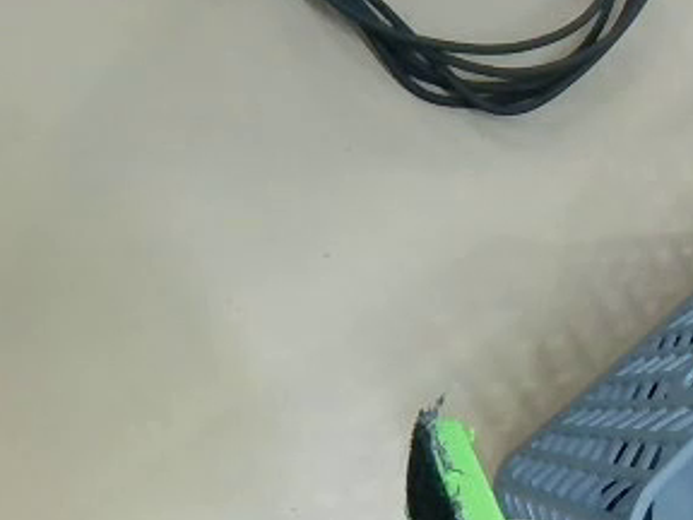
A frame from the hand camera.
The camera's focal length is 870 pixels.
**i need the depth for the point at 61,251**
About 31.9 centimeters.

**Check: the point at 258,359 nearer than 20 centimeters to camera? Yes or no?**
No.

**checking depth order, the point at 684,227 or the point at 179,475 nearer the camera?**
The point at 179,475.

**How far back from the lens is the point at 282,138?**
About 34.3 centimeters.

**How far from the camera would you say the point at 258,321 is?**
About 33.4 centimeters.

